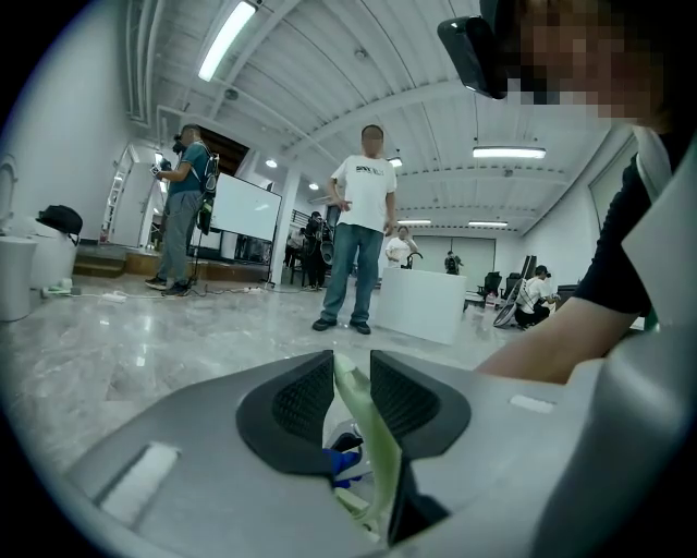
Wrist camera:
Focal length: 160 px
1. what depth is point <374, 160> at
122.3 cm
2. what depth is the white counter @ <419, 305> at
129.2 cm
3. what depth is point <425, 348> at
106.4 cm
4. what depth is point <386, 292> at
146.6 cm
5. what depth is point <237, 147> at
244.3 cm
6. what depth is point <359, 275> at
130.4 cm
